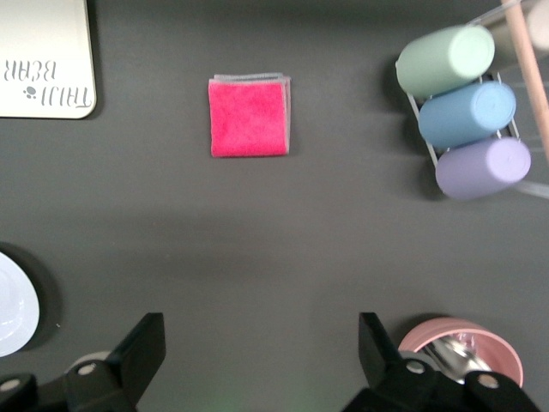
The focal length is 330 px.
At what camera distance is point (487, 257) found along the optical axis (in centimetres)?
55.9

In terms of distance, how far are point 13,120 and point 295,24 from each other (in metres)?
0.470

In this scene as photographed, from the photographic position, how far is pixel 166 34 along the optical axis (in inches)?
19.35

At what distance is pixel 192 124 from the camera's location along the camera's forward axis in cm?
52.0

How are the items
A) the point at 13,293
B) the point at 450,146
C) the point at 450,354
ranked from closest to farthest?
the point at 450,146
the point at 450,354
the point at 13,293

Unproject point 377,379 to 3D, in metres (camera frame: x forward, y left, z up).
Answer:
(0.116, -0.035, -0.061)

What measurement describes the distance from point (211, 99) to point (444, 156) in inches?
13.63

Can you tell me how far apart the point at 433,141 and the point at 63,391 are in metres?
0.473

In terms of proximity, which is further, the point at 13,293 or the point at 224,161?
the point at 13,293

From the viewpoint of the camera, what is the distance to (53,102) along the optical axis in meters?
0.512

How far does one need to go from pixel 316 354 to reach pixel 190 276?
26.9 centimetres

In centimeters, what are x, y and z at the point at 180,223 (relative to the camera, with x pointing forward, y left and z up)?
(55.8, 16.2, -2.8)

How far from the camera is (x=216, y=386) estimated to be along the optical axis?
2.059ft

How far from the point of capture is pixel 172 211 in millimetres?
554

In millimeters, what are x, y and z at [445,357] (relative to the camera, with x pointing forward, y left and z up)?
(532, -273, -243)

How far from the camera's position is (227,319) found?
596 millimetres

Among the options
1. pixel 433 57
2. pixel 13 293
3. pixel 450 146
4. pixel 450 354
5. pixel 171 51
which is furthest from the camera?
pixel 13 293

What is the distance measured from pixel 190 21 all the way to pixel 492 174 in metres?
0.457

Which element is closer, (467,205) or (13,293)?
(467,205)

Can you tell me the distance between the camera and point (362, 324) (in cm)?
14.0

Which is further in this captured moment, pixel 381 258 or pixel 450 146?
pixel 381 258

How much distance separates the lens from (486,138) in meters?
0.394

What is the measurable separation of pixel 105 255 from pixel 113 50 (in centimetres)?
33.5
